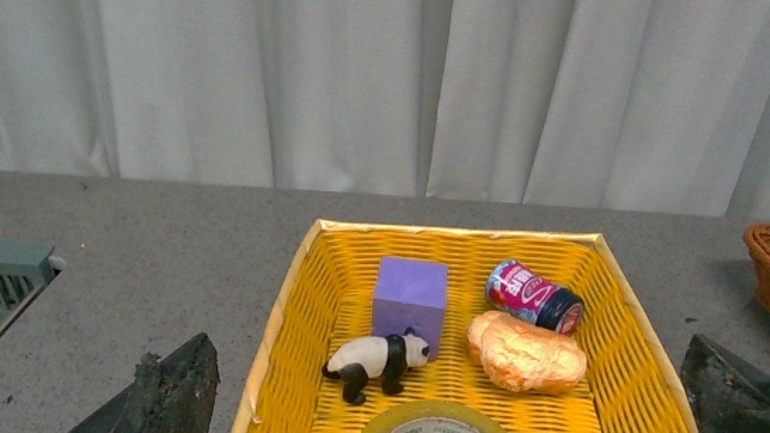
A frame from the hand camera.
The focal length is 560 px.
Looking at this photo, what's the depth of the golden-brown bread roll near (523,357)? No need to be exact.
Answer: around 424 millimetres
Whats the length of the golden-brown bread roll near (523,357)
No need to be exact.
Answer: around 92 millimetres
open gripper how much for the golden-brown bread roll near (523,357)? No need to be exact.
Answer: around 53 millimetres
